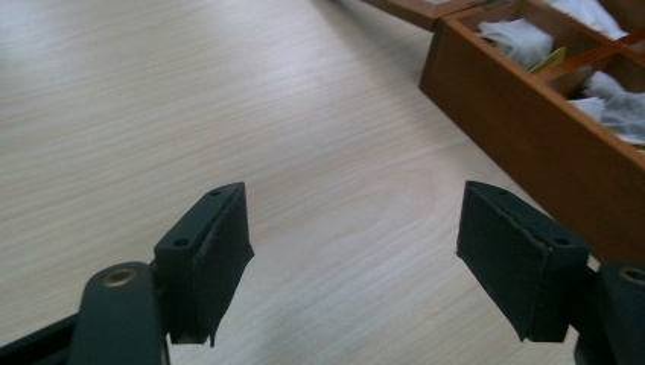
I want to know how far the bare table located at x=228, y=114 is from the camera. Give it in centimeters. A rough figure will do. Use a full sentence.
Answer:
From the lens, the bare table located at x=228, y=114 is about 21 cm away.
Tell me the distance from the viewpoint to the box located at x=525, y=143. Give it in centimeters. A rough figure will do. Use a full sentence.
Answer:
The estimated depth of the box located at x=525, y=143 from the camera is 17 cm.
Measure the straight-line distance from the bare table located at x=228, y=114 to point x=425, y=309. Give it in centimeters. A rough figure will do. Use a full sentence.
Answer:
A string stretched from the bare table located at x=228, y=114 to point x=425, y=309 would measure 16 cm.
how far is it the box located at x=525, y=143 to point x=303, y=311
Give it in centimeters. A rough figure will do. Use a full sentence.
Answer:
The actual distance between the box located at x=525, y=143 and point x=303, y=311 is close to 14 cm.
Estimate the camera's range to point x=54, y=19. Give it in centimeters. A rough figure will do. Use a full sentence.
Answer:
Point x=54, y=19 appears at a camera distance of 27 cm.
From where this photo was taken, how far away is point x=505, y=206, in centimeters? A rough figure will do. Use a full sentence.
Answer:
Relative to the camera, point x=505, y=206 sits at a depth of 8 cm.
